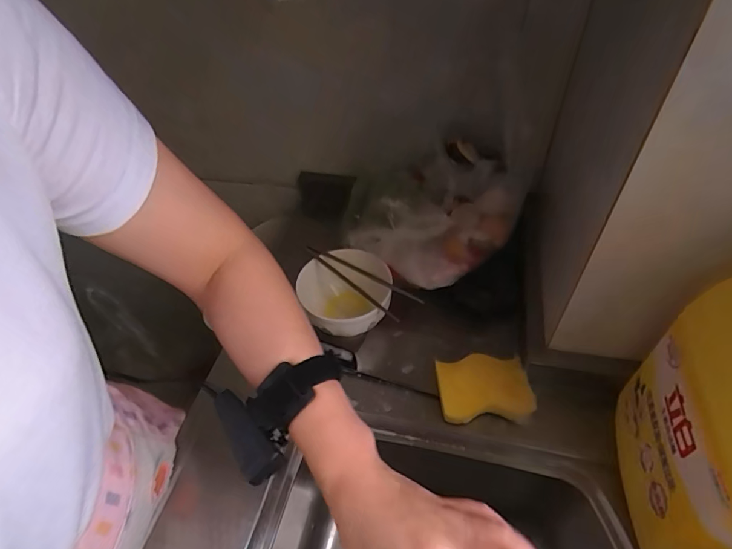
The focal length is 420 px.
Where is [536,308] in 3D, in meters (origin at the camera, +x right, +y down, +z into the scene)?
(0.229, 0.046, 0.563)

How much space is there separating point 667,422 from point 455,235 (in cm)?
28.6

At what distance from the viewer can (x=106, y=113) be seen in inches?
8.86

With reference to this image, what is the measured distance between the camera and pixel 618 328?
52.3cm

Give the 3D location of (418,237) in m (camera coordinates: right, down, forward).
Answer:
(0.070, -0.050, 0.561)

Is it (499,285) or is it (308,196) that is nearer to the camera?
(499,285)

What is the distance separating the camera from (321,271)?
1.897 ft

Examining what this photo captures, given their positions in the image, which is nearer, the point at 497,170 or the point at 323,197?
the point at 497,170

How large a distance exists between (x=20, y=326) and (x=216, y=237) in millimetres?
131

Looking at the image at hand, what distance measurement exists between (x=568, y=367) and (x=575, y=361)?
0.036 feet

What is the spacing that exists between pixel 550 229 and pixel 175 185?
40.9cm

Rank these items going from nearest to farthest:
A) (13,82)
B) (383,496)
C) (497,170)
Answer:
(13,82) → (383,496) → (497,170)

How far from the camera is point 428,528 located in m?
0.257

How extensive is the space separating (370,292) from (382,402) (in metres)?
0.137

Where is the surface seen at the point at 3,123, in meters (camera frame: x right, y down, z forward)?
(-0.153, -0.064, 0.177)

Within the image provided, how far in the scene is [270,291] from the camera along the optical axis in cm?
33.0

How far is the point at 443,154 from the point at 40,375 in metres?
0.519

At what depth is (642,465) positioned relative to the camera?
1.248 feet

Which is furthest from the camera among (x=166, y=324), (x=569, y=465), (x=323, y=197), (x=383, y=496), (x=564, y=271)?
(x=166, y=324)

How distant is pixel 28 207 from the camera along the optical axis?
19.8 centimetres

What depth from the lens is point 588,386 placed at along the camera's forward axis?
47.9cm

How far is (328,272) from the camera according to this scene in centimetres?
57.9

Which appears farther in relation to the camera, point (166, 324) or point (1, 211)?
point (166, 324)
